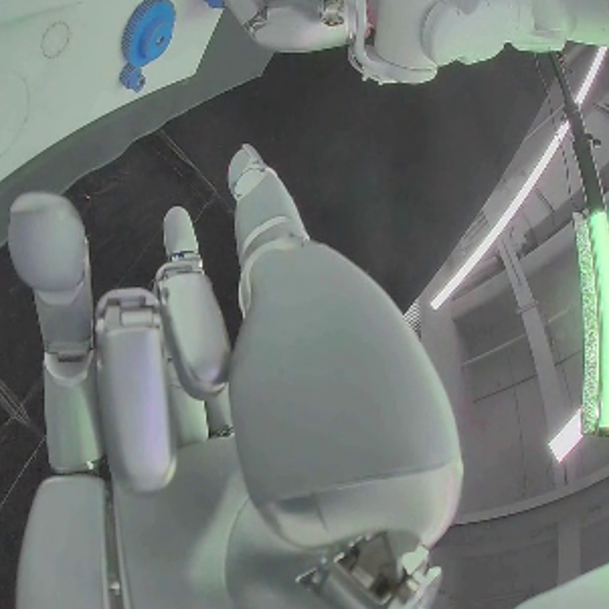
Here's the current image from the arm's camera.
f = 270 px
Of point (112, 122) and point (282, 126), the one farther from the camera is point (282, 126).
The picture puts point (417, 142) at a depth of 102 centimetres.
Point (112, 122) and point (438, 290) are 251 centimetres apart.
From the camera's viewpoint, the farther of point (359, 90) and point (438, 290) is point (438, 290).
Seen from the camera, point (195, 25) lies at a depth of 24 centimetres.
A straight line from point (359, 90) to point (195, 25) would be 85 centimetres long.
